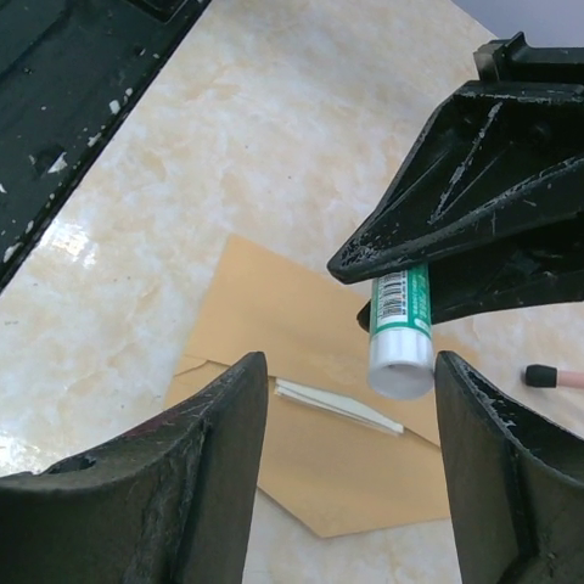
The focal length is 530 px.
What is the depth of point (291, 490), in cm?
30.6
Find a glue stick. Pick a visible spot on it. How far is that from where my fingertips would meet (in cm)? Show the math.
Where the fingertips would meet: pixel (351, 368), depth ≈ 14.9 cm
Glue stick: pixel (398, 331), depth ≈ 15.3 cm
Forward = object depth − fingertip depth = 15.3 − 14.9 = 0.4 cm
Right of the fingertips ≈ 1.4 cm
Down from the fingertips ≈ -1.0 cm
Straight-line distance = √(forward² + right² + down²) = √(0.4² + 1.4² + (-1.0)²) = 1.8 cm
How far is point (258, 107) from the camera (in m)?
0.420
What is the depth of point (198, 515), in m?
0.082
